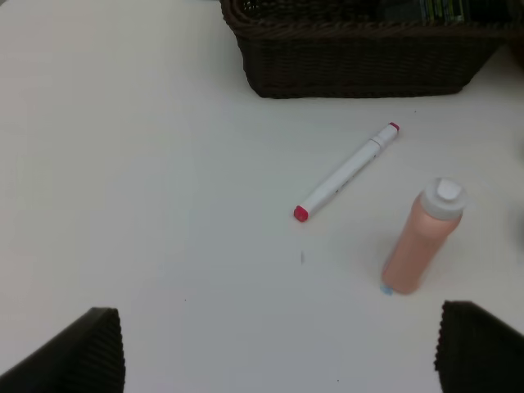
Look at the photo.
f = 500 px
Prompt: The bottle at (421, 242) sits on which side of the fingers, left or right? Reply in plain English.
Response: Aligning the TCP with the bottle at (421, 242) requires a shift to the right.

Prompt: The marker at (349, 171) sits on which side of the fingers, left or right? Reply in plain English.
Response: Aligning the TCP with the marker at (349, 171) requires a shift to the right.

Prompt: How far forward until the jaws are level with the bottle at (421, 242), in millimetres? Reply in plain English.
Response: Along where the gripper points, the separation between its tips and the bottle at (421, 242) is 207 millimeters.

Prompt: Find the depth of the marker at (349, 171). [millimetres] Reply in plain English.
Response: The distance from the camera to the marker at (349, 171) comes out to 463 millimeters.

